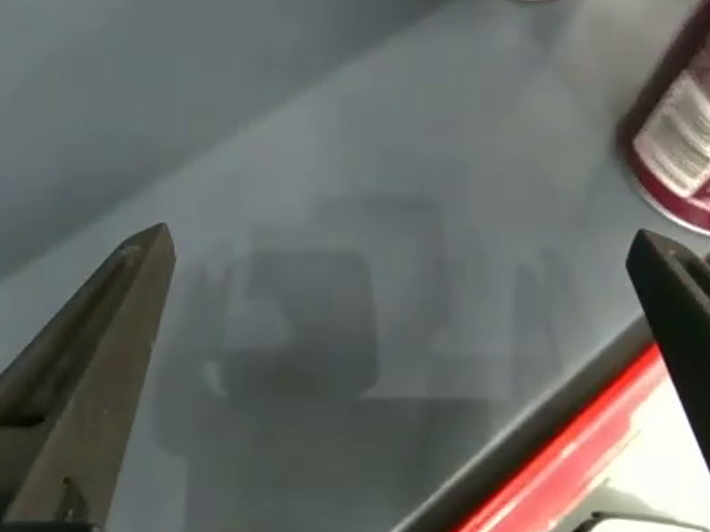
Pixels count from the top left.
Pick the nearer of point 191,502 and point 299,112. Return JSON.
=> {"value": "point 191,502"}
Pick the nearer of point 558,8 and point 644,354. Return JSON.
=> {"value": "point 644,354"}
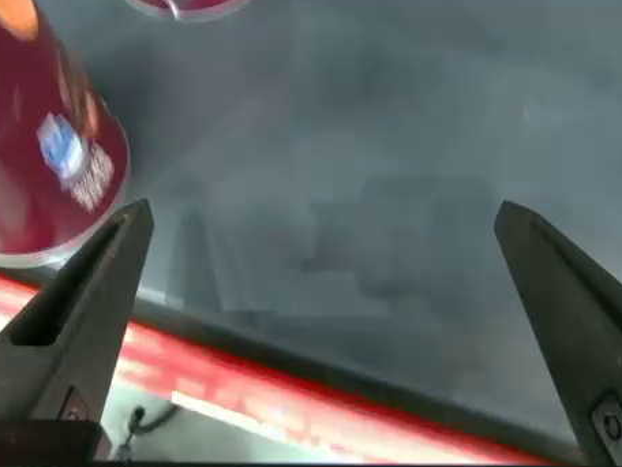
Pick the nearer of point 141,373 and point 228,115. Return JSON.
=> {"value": "point 141,373"}
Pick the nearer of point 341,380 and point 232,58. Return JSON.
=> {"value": "point 341,380"}
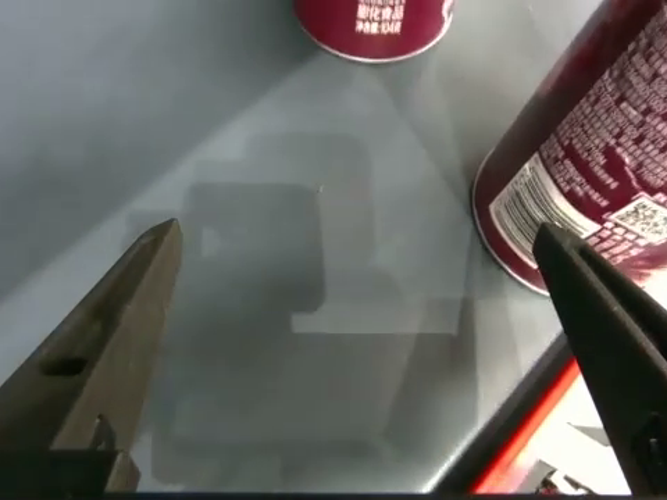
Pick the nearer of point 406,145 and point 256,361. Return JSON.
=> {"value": "point 256,361"}
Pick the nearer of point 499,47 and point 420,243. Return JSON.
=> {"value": "point 420,243"}
